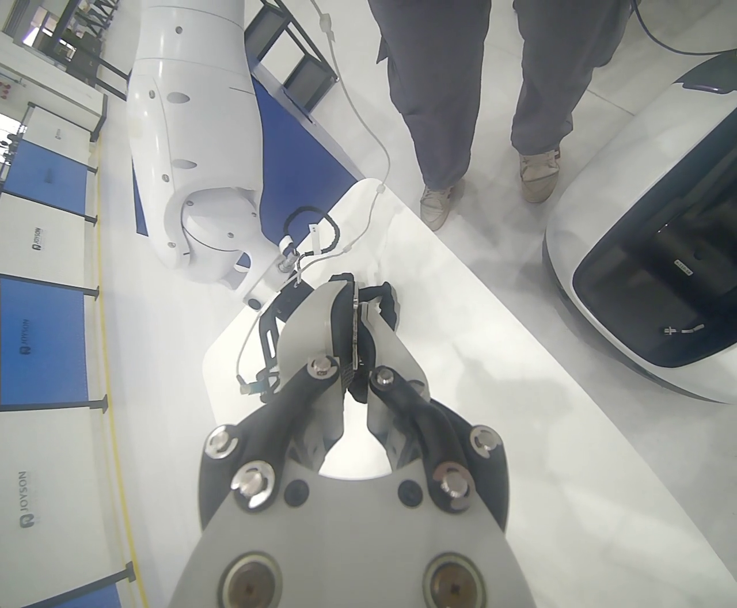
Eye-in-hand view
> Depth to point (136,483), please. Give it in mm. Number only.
2056
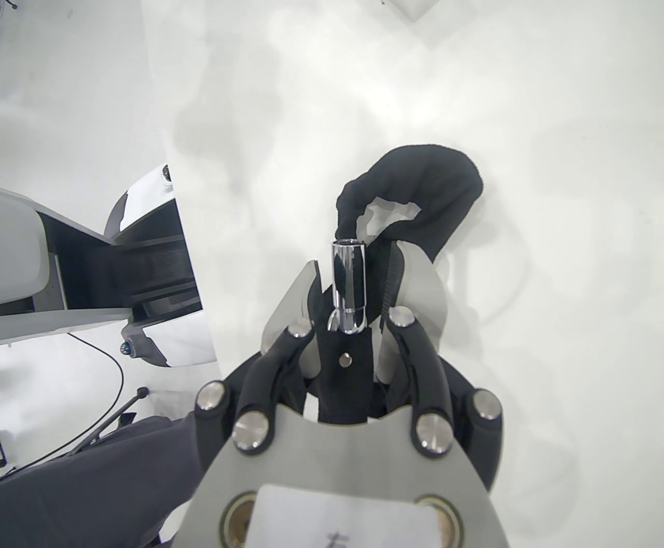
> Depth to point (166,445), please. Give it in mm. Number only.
487
